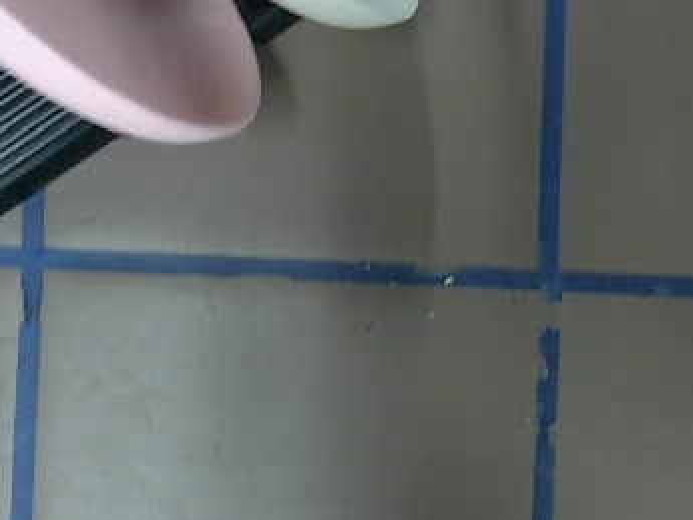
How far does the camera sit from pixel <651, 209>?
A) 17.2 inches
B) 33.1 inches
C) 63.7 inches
A
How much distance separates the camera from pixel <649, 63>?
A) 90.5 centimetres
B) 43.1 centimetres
B
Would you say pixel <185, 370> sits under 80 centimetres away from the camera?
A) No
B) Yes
B
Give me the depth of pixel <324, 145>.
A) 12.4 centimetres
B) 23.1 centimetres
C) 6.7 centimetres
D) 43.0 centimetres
D
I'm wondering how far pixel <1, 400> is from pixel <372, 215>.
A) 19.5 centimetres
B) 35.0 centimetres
A
